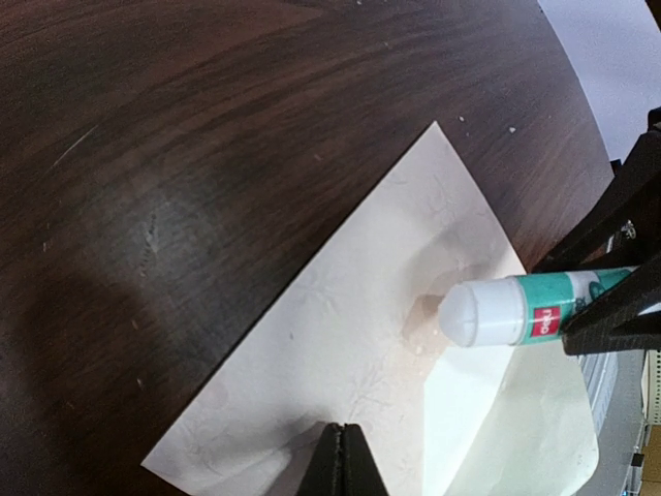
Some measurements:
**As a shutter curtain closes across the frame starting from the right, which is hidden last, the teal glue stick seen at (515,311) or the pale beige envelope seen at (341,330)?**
the pale beige envelope

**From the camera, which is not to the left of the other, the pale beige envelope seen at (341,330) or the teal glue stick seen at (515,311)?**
the teal glue stick

